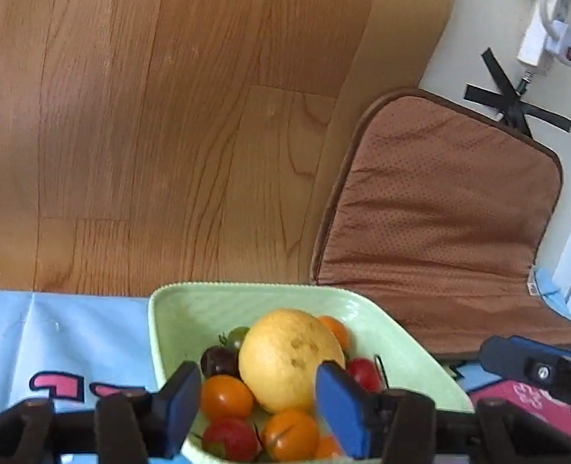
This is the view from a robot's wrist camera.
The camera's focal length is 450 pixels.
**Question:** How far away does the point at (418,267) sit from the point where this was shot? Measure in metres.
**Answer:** Around 0.521 m.

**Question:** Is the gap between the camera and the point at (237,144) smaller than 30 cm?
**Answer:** no

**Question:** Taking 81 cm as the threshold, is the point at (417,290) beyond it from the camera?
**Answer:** no

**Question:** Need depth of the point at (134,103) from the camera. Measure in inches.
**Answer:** I'd say 14.0 in.

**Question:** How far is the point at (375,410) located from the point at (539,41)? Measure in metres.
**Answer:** About 0.513 m, straight-line.

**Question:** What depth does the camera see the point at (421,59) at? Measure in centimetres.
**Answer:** That's 41.8 cm.

